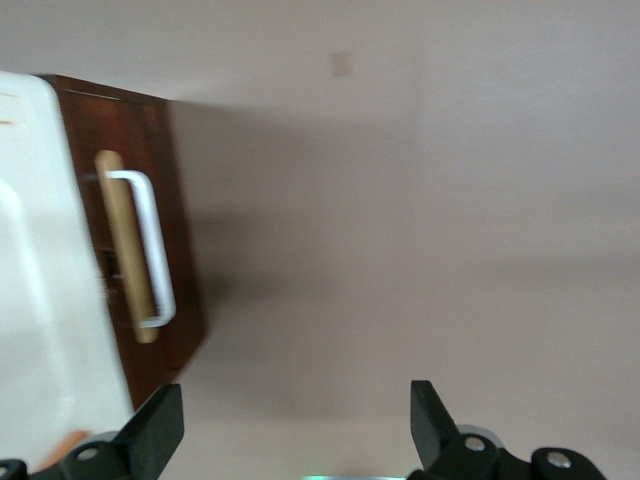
Input: Tell me the distance from the camera to the spot at pixel <31, 245>. [centimetres]
Output: 29 centimeters
Input: Tell me the distance from the camera to the spot at pixel <547, 419>. [centimetres]
Output: 60 centimeters
Input: Tell me the distance from the camera to the spot at pixel <142, 99>. [centimetres]
Output: 45 centimeters
Input: Tell me the distance from the camera to the spot at pixel <249, 443>. [centimetres]
Output: 66 centimeters
Input: Tell me the distance from the camera to the spot at pixel <20, 304>. [centimetres]
Output: 28 centimeters
Input: Tell me the distance from the camera to the spot at pixel <255, 412>. [centimetres]
Output: 64 centimeters
